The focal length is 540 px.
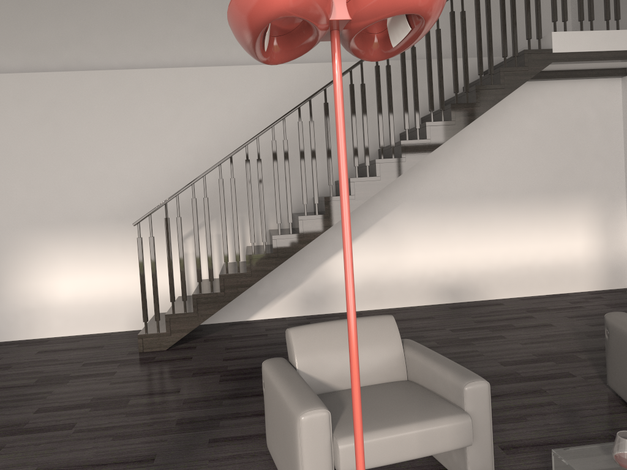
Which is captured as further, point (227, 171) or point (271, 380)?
point (227, 171)

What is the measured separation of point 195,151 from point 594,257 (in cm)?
516

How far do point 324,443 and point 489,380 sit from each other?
6.91 feet

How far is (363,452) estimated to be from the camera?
3.05ft

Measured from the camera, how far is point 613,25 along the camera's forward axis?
6.96m

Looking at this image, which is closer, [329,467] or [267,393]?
[329,467]

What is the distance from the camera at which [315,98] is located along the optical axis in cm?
645

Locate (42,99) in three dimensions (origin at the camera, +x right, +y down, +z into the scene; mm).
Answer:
(-3046, -1288, 6099)

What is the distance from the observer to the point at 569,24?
7.84 m

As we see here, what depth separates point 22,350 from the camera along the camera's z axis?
18.6ft

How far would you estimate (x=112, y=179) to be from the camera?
20.4 ft

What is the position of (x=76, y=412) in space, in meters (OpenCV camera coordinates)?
(-1.69, 1.41, 3.87)

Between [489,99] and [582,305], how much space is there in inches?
102

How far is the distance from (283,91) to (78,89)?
232 cm

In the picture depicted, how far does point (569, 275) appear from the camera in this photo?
688 centimetres

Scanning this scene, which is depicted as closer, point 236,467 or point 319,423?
point 319,423

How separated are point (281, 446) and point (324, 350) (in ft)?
1.83

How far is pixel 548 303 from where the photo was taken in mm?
6385

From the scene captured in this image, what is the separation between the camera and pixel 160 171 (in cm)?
627

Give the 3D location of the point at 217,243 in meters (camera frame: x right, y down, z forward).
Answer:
(-1.12, 0.34, 6.37)

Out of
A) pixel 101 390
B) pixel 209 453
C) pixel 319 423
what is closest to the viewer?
pixel 319 423

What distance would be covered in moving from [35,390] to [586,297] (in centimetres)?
597

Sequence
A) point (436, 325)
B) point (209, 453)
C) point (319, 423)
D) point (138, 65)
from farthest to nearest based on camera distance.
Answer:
1. point (138, 65)
2. point (436, 325)
3. point (209, 453)
4. point (319, 423)
